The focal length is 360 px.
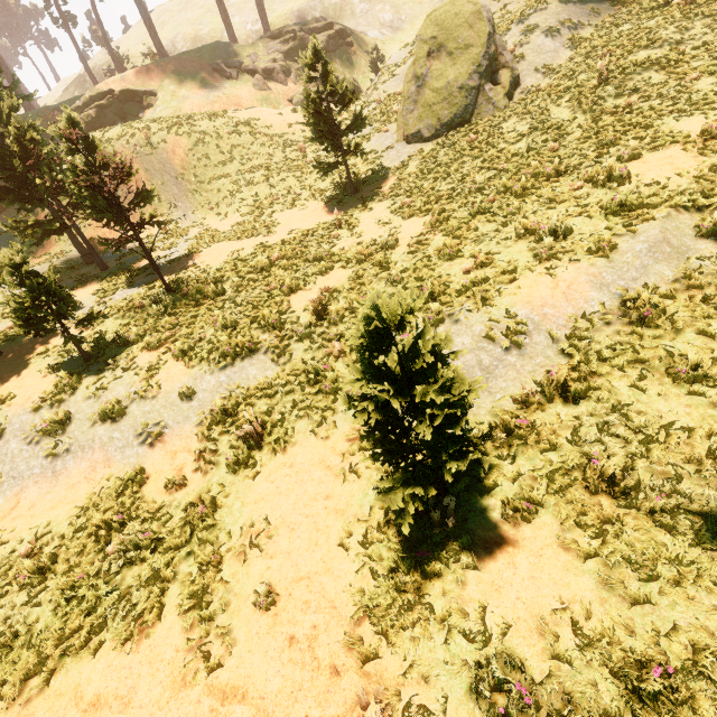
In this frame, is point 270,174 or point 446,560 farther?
point 270,174

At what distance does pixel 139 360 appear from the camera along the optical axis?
10.7 m

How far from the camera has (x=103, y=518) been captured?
7578 millimetres

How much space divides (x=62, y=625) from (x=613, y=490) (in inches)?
345

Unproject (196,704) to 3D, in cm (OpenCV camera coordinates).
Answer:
(-207, 441, 458)

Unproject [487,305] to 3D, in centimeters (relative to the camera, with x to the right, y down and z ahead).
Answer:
(270, -111, 748)

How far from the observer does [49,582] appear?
6668mm

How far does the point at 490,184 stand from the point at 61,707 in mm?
15602

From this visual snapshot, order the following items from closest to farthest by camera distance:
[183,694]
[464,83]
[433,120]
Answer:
[183,694], [464,83], [433,120]

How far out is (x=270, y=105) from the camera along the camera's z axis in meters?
33.9

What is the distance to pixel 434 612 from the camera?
4.51 m

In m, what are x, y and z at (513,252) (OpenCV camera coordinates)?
(3.66, -2.50, 8.46)

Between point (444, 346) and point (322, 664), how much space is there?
425cm

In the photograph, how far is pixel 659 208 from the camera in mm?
7289

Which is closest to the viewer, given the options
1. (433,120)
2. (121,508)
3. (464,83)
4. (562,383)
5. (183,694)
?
(183,694)

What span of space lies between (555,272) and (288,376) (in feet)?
21.0

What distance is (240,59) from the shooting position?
34.4 metres

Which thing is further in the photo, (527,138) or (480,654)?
(527,138)

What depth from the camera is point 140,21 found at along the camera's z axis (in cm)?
6950

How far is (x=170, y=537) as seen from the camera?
6.67 meters

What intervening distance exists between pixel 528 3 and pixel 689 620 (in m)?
27.3

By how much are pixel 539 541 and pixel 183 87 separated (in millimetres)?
42463

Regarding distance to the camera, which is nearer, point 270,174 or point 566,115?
point 566,115
